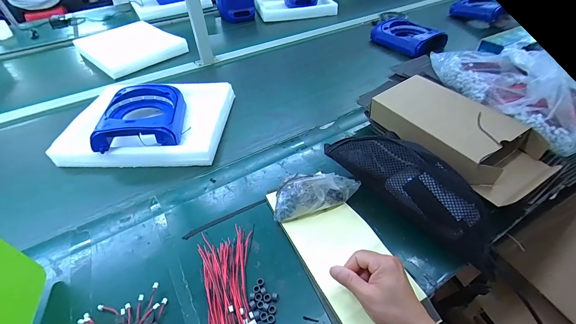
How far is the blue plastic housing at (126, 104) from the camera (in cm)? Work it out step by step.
Endpoints: (91, 134), (183, 124)
Real size: about 22.0 cm
Size in the image = sqrt((183 - 91)^2 + (134 - 124)^2) = 93 px
Focal length: about 270 px
Distance from the camera = focal length * real size / size in the image = 270 * 22.0 / 93 = 63.9 cm
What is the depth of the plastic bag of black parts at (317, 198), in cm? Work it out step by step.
Endpoints: (274, 210), (361, 183)
Real size: about 16.2 cm
Size in the image = sqrt((361 - 274)^2 + (210 - 183)^2) = 91 px
Distance from the camera = focal length * real size / size in the image = 270 * 16.2 / 91 = 48.1 cm
